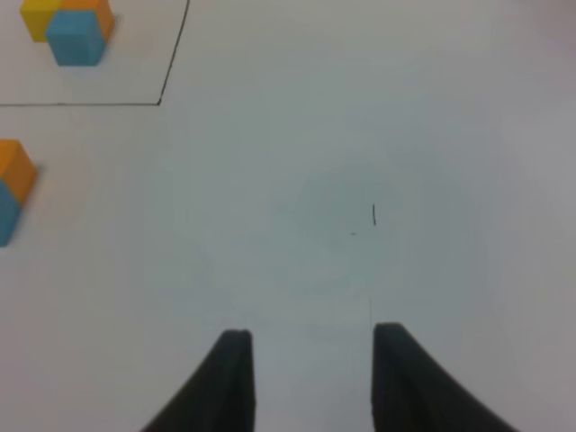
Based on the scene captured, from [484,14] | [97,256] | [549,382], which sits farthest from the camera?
[484,14]

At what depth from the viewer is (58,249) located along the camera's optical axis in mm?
430

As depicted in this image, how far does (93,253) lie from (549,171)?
383mm

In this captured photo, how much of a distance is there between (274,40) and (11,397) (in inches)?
16.62

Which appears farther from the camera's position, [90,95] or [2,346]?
[90,95]

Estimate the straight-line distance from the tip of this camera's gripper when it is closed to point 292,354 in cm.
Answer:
26.1

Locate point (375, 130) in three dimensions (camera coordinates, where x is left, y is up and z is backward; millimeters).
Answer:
(-79, 80, -508)

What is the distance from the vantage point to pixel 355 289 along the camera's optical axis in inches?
15.92

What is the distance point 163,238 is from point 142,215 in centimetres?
3.1

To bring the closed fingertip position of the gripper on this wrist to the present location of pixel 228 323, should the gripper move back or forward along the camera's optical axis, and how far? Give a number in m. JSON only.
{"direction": "forward", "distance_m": 0.267}

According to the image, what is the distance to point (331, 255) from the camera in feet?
1.389

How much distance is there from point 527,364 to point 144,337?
0.260m

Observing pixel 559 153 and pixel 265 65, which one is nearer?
pixel 559 153

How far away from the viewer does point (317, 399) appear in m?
0.354

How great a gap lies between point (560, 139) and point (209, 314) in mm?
348

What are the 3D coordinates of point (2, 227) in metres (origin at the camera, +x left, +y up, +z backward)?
(0.223, -0.008, -0.429)

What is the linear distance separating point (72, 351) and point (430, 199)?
29.6 cm

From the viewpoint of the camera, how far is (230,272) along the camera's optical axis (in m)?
0.414

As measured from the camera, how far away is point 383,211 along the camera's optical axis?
1.473 feet

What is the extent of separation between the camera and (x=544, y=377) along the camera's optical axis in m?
0.362

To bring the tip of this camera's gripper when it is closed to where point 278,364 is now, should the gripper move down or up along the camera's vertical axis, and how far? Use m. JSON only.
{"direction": "down", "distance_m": 0.070}

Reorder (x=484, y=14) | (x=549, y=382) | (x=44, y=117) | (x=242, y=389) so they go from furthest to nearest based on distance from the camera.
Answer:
(x=484, y=14) > (x=44, y=117) > (x=549, y=382) > (x=242, y=389)

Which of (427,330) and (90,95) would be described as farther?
(90,95)

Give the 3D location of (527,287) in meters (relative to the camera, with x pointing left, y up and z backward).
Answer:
(-0.173, -0.052, -0.404)

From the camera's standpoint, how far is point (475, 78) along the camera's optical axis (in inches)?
21.72

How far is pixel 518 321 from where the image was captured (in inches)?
15.23

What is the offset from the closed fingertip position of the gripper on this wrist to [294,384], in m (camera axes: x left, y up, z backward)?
(-0.001, -0.080, -0.240)
